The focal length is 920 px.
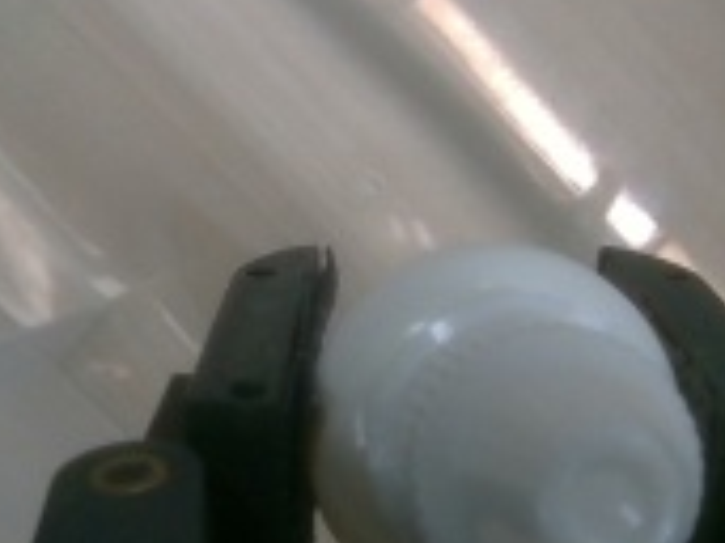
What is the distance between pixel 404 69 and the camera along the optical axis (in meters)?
0.179

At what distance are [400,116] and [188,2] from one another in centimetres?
4.6

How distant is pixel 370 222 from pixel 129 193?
0.047 m

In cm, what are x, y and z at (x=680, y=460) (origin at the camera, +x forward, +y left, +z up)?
(7.1, -2.4, -1.4)

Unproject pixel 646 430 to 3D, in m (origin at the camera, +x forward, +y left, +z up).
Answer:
(0.070, -0.022, -0.012)

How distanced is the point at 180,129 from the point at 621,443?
0.129 meters

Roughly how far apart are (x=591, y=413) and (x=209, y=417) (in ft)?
0.102

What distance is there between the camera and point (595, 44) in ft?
0.588

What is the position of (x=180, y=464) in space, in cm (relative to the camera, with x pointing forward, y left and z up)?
(7.4, 1.5, -1.5)

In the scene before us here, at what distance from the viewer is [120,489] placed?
72mm

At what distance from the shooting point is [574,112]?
0.591ft

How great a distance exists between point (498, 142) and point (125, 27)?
0.248 feet

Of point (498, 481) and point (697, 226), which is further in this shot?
point (697, 226)

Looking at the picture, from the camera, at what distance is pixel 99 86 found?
0.585 feet

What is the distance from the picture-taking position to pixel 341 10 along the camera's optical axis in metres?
0.178

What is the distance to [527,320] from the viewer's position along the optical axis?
78mm

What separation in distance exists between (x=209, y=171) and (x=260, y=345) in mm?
98

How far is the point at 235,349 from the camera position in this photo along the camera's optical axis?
0.087 metres

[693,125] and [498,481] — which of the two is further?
[693,125]

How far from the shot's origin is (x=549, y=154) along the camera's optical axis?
181 millimetres
